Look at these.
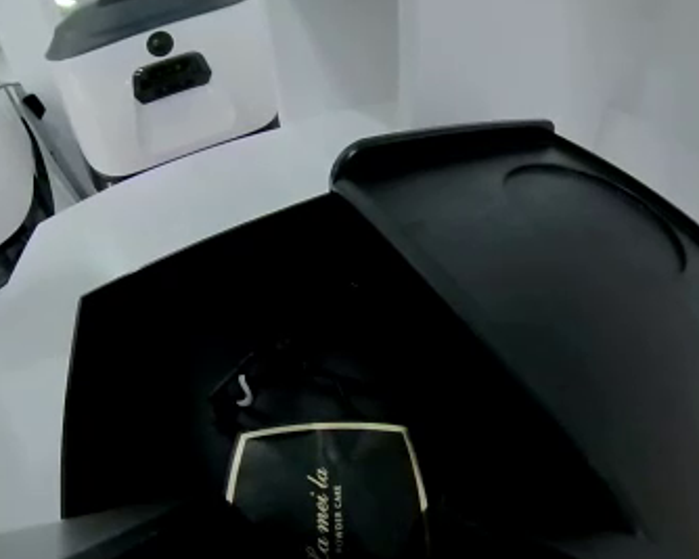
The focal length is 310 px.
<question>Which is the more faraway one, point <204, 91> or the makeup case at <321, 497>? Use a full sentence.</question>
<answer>For point <204, 91> versus the makeup case at <321, 497>, the deeper object is point <204, 91>.</answer>
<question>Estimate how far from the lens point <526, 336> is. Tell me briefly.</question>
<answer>From the lens, point <526, 336> is about 7.4cm away.</answer>
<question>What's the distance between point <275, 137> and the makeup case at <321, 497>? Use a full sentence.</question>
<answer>In the real scene, point <275, 137> and the makeup case at <321, 497> are separated by 41.9cm, point to point.</answer>
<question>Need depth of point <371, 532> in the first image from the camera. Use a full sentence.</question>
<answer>From where the picture was taken, point <371, 532> in the first image is about 7.6cm away.</answer>
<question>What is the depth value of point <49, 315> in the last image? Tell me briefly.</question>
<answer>Point <49, 315> in the last image sits 19.2cm from the camera.</answer>
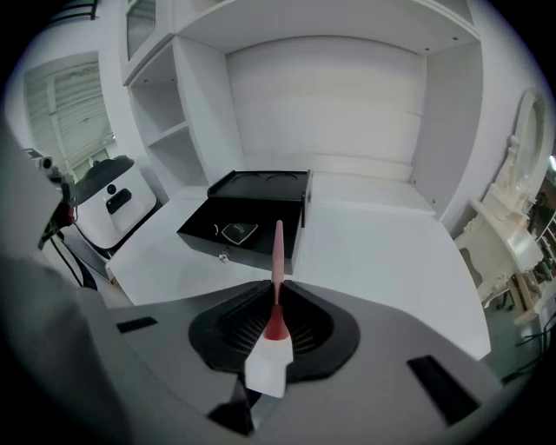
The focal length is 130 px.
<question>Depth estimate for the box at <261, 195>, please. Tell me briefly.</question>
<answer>Measured from the camera, the box at <261, 195> is 27.7cm away.</answer>
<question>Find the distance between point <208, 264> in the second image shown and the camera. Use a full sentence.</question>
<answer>The distance from the camera to point <208, 264> in the second image shown comes out to 23.8cm.</answer>
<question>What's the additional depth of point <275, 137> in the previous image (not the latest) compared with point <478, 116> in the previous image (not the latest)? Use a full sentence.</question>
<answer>Behind point <478, 116> in the previous image (not the latest), at a greater camera distance, sits point <275, 137> in the previous image (not the latest), by 20.6cm.</answer>
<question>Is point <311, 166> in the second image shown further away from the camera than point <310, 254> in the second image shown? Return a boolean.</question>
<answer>True</answer>
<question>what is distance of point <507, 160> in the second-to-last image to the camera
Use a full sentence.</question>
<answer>From the lens, point <507, 160> in the second-to-last image is about 14.6cm away.</answer>
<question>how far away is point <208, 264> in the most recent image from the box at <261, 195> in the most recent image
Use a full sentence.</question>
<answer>The box at <261, 195> in the most recent image and point <208, 264> in the most recent image are 17.9cm apart.</answer>
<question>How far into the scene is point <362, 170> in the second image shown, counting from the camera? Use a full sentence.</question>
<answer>From the lens, point <362, 170> in the second image shown is about 43.3cm away.</answer>
